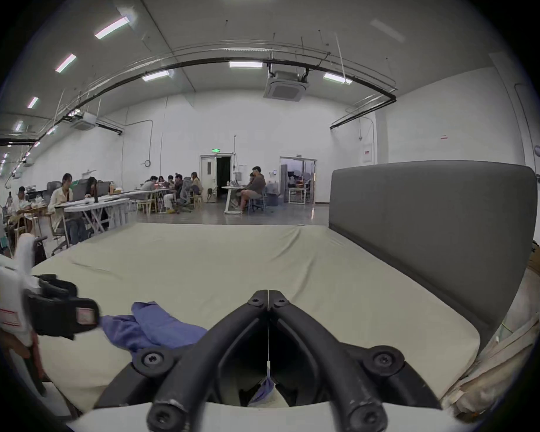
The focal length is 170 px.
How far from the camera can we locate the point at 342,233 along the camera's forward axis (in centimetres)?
119.0

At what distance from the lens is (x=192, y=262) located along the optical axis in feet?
2.267

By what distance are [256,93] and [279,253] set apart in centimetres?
793.6

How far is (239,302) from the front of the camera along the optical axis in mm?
461

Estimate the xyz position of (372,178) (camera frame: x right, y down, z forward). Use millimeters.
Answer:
(598, -221, 838)

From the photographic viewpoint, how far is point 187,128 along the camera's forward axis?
6183 mm

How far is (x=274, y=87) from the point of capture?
330.5 centimetres

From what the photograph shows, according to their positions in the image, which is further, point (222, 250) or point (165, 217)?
point (165, 217)

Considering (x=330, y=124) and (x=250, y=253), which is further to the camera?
(x=330, y=124)

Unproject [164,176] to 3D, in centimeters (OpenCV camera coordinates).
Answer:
(-473.5, -177.6, 641.5)

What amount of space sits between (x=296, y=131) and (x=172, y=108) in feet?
19.511

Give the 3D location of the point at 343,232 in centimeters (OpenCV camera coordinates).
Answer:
(55.4, 12.2, 117.3)

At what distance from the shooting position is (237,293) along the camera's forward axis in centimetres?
50.6

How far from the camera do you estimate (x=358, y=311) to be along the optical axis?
0.402 m

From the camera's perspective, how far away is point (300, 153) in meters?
7.061

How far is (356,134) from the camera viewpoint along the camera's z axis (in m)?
7.098

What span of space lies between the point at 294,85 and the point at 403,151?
5499 mm

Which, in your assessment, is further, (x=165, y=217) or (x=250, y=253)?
(x=165, y=217)

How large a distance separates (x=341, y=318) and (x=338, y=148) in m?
8.247

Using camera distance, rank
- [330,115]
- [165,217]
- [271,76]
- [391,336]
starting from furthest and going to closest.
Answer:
[330,115]
[165,217]
[271,76]
[391,336]

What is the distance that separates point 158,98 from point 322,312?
969.4 cm

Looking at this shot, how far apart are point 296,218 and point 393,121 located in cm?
666.2

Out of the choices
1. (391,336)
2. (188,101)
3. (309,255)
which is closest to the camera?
(391,336)
